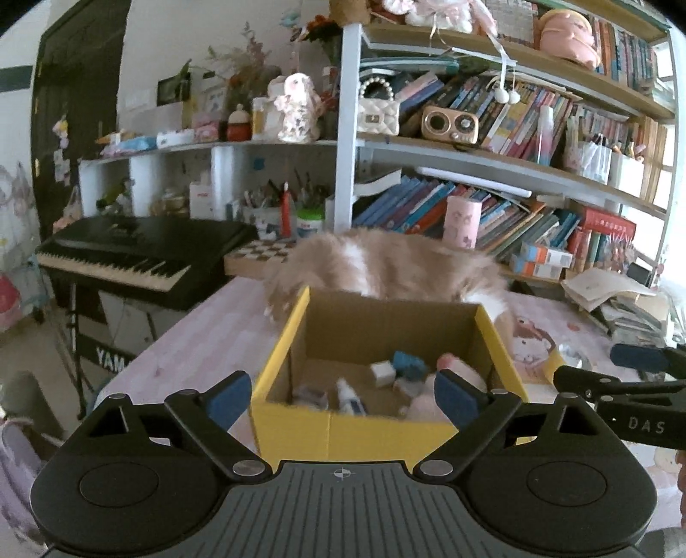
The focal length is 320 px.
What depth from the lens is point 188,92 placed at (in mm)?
942

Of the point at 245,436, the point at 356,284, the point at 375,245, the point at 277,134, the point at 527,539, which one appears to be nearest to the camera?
the point at 527,539

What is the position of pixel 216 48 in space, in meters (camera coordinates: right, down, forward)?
(-0.430, -0.834, 0.774)

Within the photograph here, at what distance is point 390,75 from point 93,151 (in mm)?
1472

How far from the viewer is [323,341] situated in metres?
0.44

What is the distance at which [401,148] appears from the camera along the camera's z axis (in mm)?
782

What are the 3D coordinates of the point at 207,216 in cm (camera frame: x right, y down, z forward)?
(-43.9, -25.7, 94.0)

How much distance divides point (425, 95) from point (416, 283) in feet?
1.58

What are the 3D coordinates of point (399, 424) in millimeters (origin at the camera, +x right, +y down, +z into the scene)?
(40, 93, 217)

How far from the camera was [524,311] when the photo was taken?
2.087 feet

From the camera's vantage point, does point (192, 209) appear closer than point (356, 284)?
No

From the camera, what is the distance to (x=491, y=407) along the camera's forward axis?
8.1 cm

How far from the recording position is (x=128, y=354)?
0.96 meters

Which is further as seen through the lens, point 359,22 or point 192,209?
point 192,209

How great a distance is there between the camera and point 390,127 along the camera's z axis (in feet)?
2.16

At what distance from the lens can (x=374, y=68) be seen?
60.8 cm

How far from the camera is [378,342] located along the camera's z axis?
43.3 centimetres

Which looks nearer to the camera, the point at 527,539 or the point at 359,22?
the point at 527,539

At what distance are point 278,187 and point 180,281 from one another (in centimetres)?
52.1

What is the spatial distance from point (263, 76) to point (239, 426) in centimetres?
92.5

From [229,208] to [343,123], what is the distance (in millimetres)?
475

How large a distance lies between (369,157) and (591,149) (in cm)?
64.8

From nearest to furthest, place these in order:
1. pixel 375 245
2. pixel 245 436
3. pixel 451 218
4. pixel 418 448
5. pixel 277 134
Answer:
pixel 418 448
pixel 245 436
pixel 375 245
pixel 277 134
pixel 451 218
